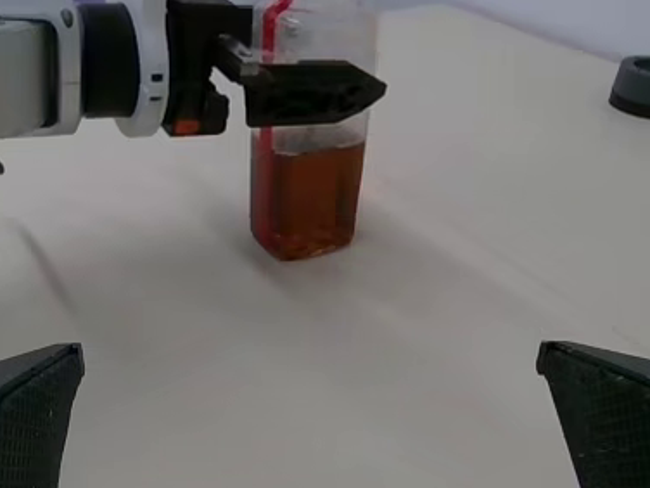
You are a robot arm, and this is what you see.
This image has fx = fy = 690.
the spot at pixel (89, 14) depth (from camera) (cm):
29.7
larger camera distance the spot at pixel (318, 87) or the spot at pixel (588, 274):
spot at pixel (588, 274)
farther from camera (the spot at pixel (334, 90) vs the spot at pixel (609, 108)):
spot at pixel (609, 108)
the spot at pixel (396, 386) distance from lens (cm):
30.3
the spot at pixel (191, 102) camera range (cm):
33.4
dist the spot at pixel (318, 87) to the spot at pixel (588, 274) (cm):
18.7
